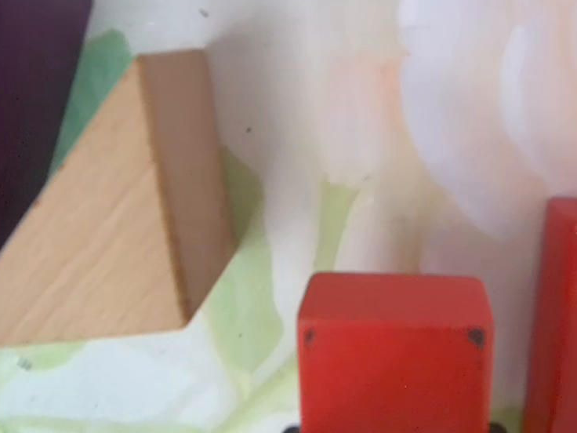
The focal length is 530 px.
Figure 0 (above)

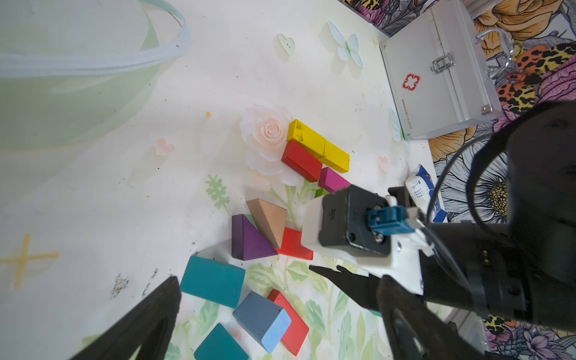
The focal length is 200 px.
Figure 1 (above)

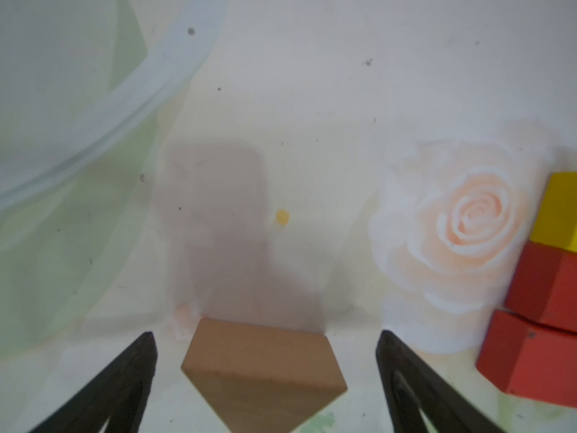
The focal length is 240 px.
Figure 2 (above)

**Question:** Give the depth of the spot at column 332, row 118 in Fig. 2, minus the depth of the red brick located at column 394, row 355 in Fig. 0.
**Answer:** 2.4 cm

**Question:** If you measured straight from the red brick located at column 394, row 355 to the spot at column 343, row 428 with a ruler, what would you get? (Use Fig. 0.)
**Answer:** 1.4 cm

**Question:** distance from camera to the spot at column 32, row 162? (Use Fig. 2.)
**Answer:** 9.1 cm

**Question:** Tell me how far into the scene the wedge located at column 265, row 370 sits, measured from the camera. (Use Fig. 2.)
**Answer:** 8.8 cm

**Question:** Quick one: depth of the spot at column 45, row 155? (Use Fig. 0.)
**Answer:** 11.4 cm

